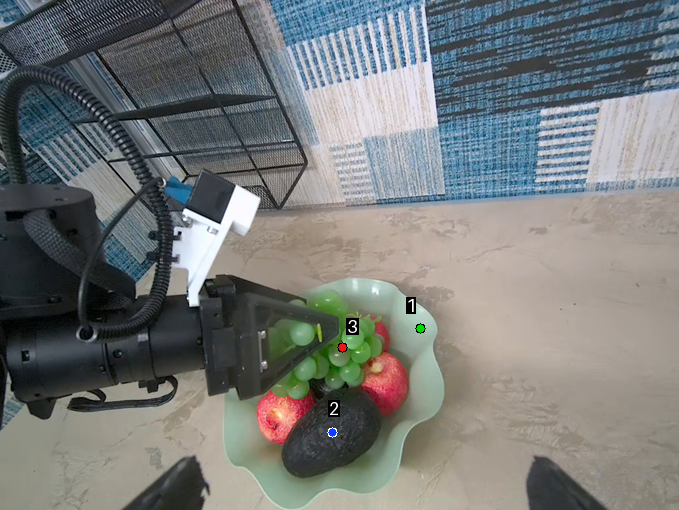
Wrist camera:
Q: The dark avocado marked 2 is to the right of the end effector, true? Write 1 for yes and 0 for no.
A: 0
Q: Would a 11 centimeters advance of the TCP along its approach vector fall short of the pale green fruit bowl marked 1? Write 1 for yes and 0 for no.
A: 1
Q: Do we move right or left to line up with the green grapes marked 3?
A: left
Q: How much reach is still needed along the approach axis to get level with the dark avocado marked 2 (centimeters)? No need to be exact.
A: 13
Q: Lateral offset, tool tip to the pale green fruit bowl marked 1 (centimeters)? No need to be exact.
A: right: 6
